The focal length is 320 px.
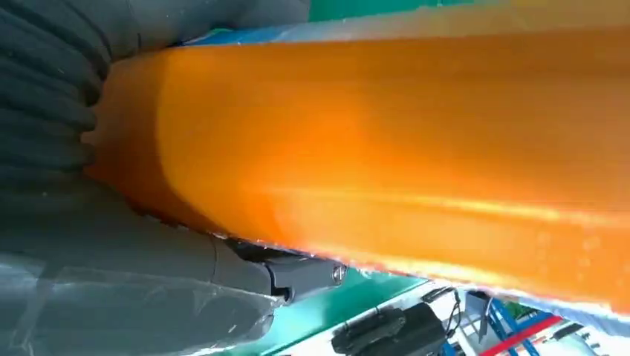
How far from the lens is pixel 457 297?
98.9cm

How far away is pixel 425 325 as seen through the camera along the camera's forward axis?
84.5 centimetres
